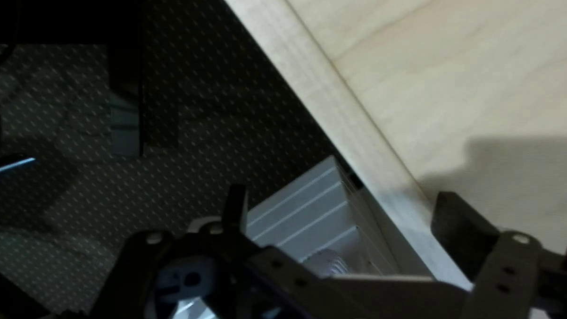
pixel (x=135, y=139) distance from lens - 86.0 centimeters
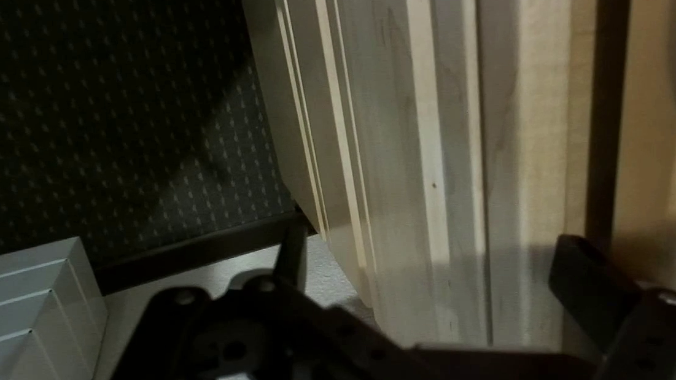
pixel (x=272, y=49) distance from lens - 52.6 centimeters
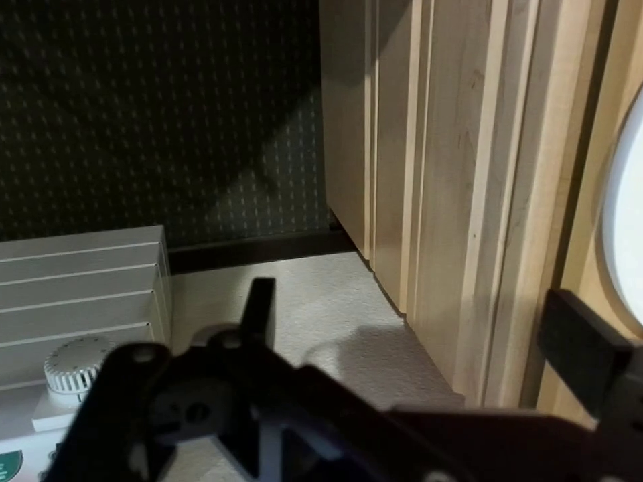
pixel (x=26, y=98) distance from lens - 86.0 centimeters
